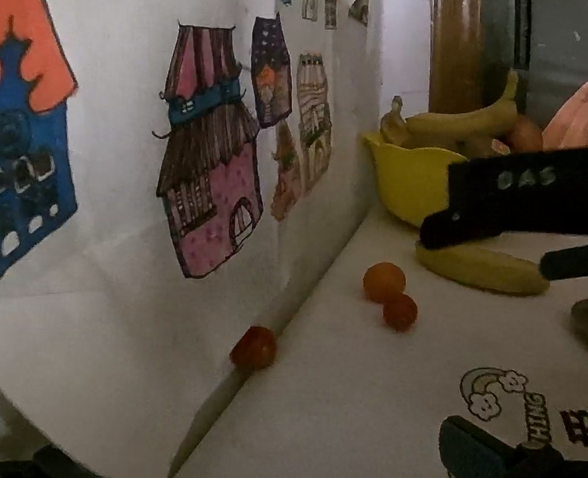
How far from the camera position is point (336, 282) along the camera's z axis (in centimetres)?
35.5

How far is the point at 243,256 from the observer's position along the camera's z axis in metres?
0.219

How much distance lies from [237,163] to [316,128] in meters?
0.124

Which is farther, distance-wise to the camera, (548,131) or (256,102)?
(548,131)

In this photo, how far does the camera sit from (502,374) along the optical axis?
241 millimetres

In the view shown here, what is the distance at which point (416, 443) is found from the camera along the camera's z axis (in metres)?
0.192

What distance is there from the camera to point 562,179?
0.122 metres

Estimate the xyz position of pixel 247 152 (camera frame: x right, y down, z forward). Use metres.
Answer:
(-0.023, -0.044, 0.217)

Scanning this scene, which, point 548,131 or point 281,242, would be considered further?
point 548,131

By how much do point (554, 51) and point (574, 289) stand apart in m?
0.529

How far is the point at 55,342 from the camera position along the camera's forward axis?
11.2 centimetres

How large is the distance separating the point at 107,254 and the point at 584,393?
0.274m

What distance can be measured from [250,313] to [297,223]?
84 millimetres

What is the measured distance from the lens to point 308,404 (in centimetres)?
22.0

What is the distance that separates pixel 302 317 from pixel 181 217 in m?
0.154

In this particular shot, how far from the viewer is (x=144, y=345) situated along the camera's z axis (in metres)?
0.146

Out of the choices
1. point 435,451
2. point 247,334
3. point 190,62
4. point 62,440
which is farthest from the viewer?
point 247,334

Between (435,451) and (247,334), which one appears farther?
(247,334)

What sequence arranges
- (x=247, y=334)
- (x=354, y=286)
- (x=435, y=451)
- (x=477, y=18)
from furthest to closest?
(x=477, y=18), (x=354, y=286), (x=247, y=334), (x=435, y=451)

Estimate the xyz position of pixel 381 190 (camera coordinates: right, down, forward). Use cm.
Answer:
(9.7, -5.5, 48.3)

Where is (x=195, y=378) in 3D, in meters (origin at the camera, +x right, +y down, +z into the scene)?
(-0.041, 0.057, 0.171)

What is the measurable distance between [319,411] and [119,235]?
138mm

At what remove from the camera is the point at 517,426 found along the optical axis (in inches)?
7.82
